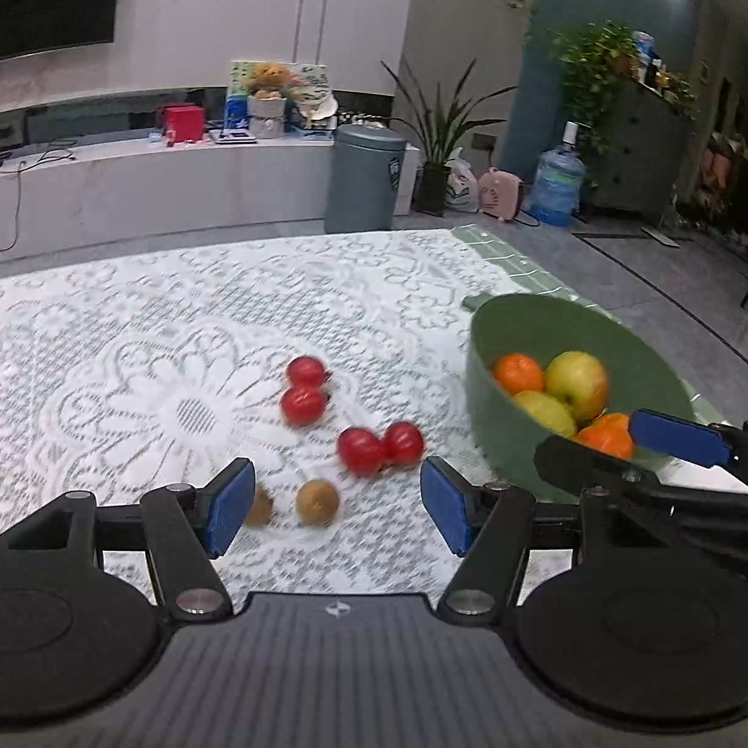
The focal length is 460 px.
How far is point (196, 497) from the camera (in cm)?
11.1
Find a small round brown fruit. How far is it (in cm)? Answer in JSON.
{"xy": [319, 501], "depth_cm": 26.3}
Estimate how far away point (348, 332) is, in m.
0.444
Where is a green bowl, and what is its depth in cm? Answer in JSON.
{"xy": [542, 327], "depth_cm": 39.0}
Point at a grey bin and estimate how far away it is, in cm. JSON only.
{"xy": [366, 165], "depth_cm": 146.8}
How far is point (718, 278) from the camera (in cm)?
230.0
